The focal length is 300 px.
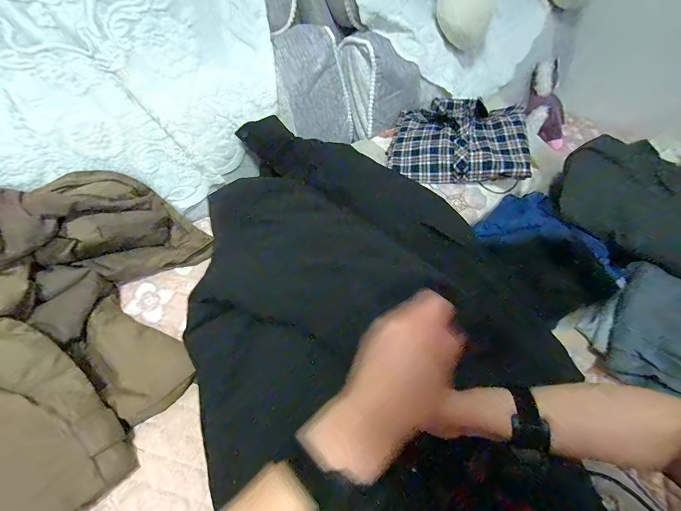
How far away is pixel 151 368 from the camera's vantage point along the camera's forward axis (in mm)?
447

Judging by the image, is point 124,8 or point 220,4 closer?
point 124,8

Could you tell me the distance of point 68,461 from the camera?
34.3cm

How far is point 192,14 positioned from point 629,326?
3.074ft

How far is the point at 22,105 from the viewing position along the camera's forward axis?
0.492 meters

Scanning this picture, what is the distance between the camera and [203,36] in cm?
58.6

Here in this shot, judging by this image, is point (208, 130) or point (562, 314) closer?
point (562, 314)

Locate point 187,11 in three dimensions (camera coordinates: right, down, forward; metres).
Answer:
(-0.286, -0.456, 0.562)

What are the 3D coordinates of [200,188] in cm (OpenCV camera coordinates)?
(-31.5, -14.9, 67.2)

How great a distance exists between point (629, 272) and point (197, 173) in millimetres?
846

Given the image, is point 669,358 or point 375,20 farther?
point 375,20

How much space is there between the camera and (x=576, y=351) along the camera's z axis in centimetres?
50.5

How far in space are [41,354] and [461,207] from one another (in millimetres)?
737

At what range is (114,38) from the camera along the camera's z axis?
1.689 ft

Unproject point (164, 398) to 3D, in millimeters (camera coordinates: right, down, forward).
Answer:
(-256, 206, 435)

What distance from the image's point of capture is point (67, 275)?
19.91 inches

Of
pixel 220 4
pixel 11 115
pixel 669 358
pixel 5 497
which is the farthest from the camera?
pixel 220 4

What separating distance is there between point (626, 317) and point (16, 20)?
41.92 inches

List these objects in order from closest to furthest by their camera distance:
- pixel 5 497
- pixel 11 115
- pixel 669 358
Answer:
pixel 5 497 → pixel 669 358 → pixel 11 115

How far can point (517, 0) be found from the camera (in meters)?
0.856

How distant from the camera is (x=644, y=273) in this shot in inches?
20.18

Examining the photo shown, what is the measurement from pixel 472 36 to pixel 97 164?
0.954m

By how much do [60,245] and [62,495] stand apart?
36.9 centimetres
